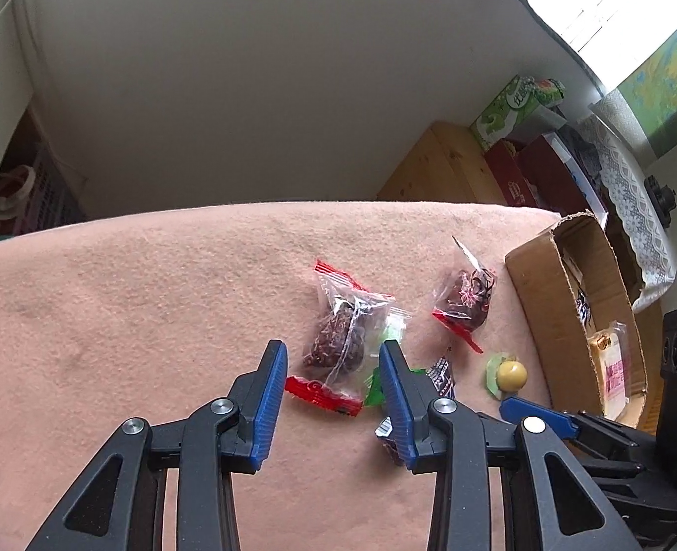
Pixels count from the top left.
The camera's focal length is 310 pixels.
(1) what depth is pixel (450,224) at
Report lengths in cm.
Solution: 25.5 cm, roughly.
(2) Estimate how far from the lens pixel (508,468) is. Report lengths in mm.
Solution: 63 mm or so.
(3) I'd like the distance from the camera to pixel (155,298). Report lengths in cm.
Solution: Somewhere near 15.6 cm.
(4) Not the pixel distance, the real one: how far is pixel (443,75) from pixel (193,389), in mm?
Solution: That's roughly 773 mm.
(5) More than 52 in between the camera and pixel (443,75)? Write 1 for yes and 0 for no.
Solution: 0
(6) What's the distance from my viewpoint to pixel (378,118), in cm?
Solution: That's 70.2 cm.
